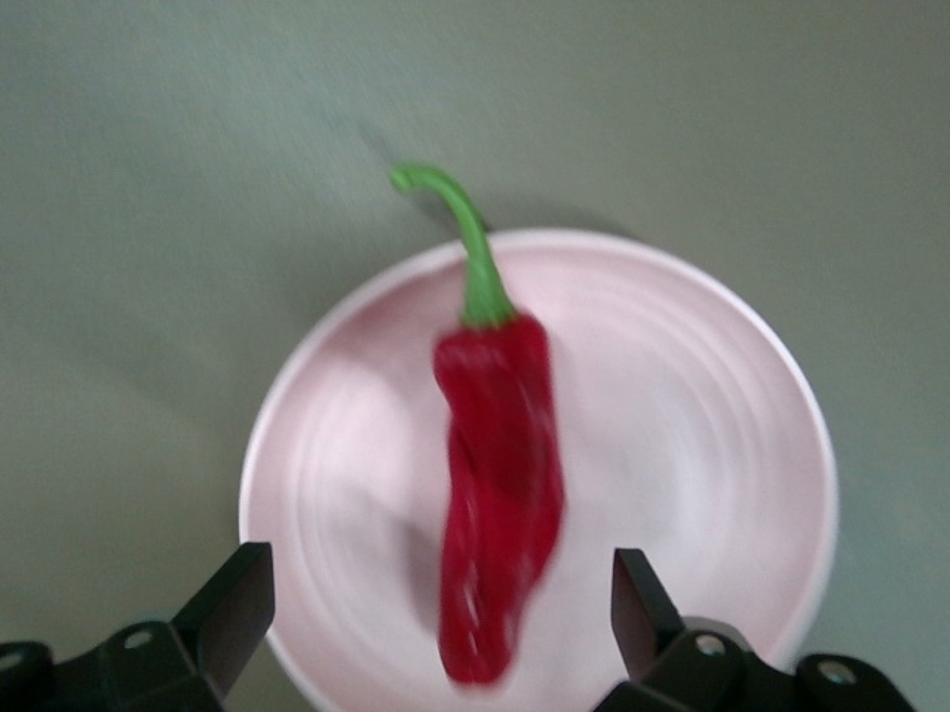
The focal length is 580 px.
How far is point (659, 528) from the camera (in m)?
0.210
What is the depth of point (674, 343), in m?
0.194
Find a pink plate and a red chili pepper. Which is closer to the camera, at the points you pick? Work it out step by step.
Pink plate: pixel (698, 459), depth ≈ 20.5 cm
Red chili pepper: pixel (490, 364), depth ≈ 16.4 cm
Comparison: 16.4 < 20.5
Closer: red chili pepper
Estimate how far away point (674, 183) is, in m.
0.197
